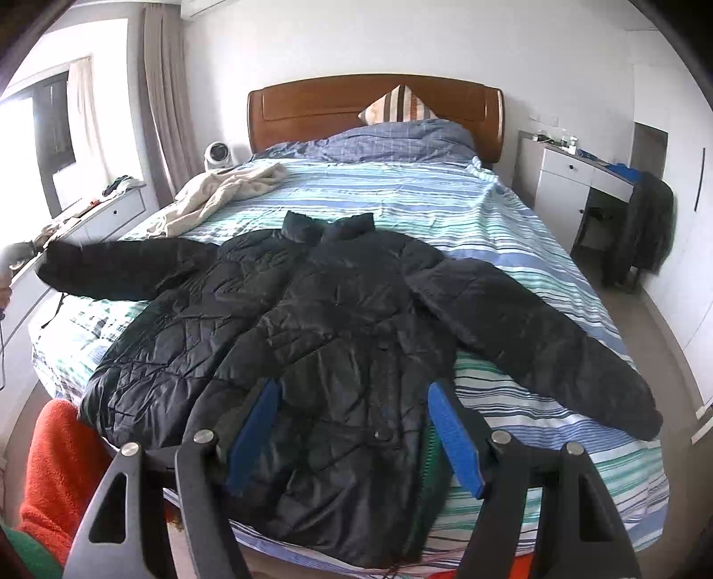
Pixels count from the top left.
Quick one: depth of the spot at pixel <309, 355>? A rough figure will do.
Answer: about 12 inches
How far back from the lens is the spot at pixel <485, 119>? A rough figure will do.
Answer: about 52 inches
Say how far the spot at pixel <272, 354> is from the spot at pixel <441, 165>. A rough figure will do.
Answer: about 51 inches
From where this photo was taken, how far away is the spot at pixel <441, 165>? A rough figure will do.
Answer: about 47 inches
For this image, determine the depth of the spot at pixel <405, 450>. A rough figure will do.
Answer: about 8 inches
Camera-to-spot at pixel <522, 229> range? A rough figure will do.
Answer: about 27 inches
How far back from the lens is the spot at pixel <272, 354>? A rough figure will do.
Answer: about 12 inches
